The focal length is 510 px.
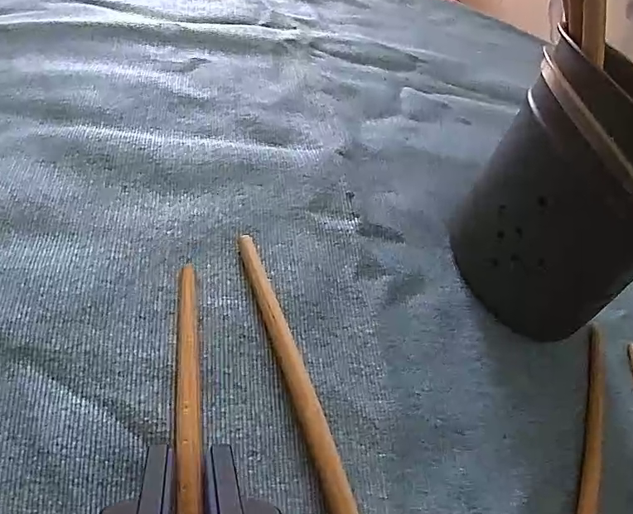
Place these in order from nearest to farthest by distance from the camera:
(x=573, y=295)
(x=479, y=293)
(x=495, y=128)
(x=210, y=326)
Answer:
(x=210, y=326) → (x=573, y=295) → (x=479, y=293) → (x=495, y=128)

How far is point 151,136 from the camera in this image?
195mm

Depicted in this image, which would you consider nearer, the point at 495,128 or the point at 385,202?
the point at 385,202

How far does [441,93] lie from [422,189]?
0.11 meters

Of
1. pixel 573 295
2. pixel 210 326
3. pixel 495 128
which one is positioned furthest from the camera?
pixel 495 128

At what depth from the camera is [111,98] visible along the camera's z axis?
205mm

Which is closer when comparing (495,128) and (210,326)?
(210,326)

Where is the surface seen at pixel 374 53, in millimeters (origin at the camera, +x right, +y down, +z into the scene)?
(42, -129, 308)

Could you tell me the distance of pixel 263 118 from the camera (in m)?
0.23

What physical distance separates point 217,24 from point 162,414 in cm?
24.3

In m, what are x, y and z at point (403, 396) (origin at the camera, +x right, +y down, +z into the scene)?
(0.029, 0.043, 0.155)

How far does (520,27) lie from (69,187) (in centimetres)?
92.1

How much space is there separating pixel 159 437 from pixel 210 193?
0.09 metres

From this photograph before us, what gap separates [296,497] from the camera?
0.405 feet

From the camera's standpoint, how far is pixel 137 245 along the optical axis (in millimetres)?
159

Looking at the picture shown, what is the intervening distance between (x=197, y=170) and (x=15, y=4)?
7.72 inches

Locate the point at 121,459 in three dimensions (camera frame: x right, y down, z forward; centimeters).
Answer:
(-4.8, 5.1, 11.4)

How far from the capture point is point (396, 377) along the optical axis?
0.16m

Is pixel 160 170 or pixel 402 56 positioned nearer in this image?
pixel 160 170

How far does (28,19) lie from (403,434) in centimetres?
28.5

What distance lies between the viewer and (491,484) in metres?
0.15

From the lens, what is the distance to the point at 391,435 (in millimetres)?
145

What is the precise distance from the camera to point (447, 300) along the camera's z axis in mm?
189
